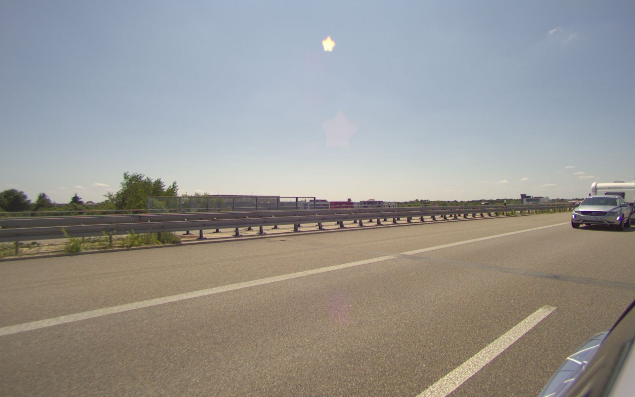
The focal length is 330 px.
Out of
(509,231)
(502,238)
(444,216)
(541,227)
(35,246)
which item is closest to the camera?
(35,246)

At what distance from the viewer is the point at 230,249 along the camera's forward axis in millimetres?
8976

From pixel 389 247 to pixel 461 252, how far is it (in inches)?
73.2

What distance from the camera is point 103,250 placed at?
8.73 m

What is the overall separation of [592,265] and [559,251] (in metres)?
1.61

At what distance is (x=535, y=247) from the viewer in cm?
932

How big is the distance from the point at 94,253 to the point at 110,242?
99 cm

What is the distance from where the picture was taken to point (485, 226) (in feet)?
51.8

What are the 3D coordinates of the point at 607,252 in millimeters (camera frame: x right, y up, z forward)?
(7761, -1473, 8659)

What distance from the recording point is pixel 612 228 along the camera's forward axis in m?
15.1

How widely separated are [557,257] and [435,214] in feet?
51.8

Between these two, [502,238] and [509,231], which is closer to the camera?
[502,238]

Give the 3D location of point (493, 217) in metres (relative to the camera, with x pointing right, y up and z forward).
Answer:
(12.09, -1.50, 22.04)

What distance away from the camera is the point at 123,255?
312 inches

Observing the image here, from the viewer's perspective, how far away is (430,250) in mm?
8902

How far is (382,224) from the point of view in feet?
53.4

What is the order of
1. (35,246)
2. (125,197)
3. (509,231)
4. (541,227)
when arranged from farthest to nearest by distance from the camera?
1. (125,197)
2. (541,227)
3. (509,231)
4. (35,246)

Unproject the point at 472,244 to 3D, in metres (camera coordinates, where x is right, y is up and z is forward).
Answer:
(4.80, -1.45, 9.88)

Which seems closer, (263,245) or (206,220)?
(263,245)

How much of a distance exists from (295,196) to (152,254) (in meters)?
20.6

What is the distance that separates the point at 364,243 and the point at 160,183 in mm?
75481

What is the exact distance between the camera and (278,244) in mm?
10071

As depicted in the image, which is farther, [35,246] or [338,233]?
[338,233]
